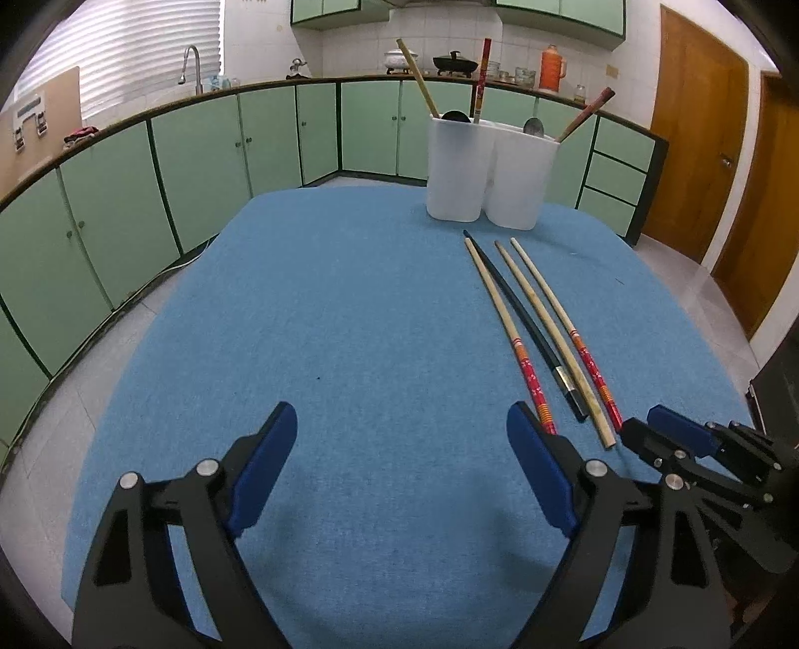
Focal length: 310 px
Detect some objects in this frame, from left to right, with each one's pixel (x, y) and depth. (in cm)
- green cabinet: [199, 149], 97.7 cm
- green cabinet: [268, 119], 125.2 cm
- green cabinet: [316, 103], 152.6 cm
- green cabinet: [369, 110], 166.5 cm
- green cabinet: [415, 118], 160.6 cm
- green cabinet: [511, 107], 132.9 cm
- metal spoon: [533, 126], 29.7 cm
- green cabinet: [567, 177], 145.7 cm

